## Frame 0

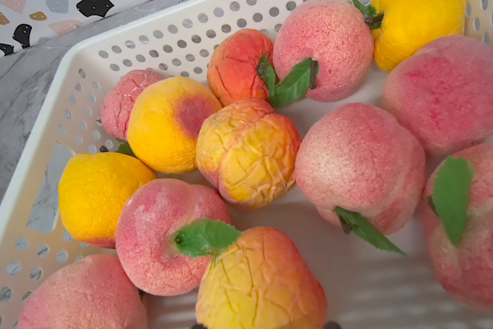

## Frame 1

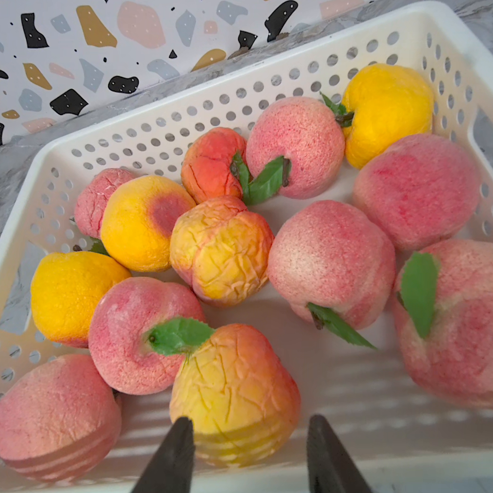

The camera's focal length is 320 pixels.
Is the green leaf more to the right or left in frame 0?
Right.

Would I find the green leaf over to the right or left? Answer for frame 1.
Right.

